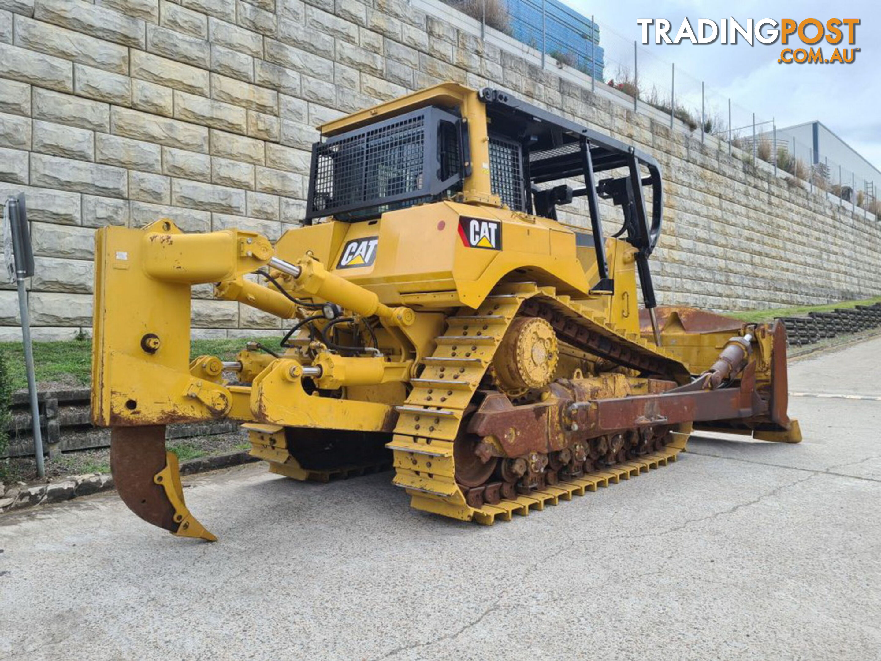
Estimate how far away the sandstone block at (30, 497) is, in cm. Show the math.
Edge pixels: (17, 499), (46, 493)
True size ≈ 20.8 cm
Size in the image = √((46 - 17)² + (499 - 493)²) = 30 px
Focal length ≈ 690 px
Depth = focal length × true size / size in the image = 690 × 20.8 / 30 = 478.4 cm
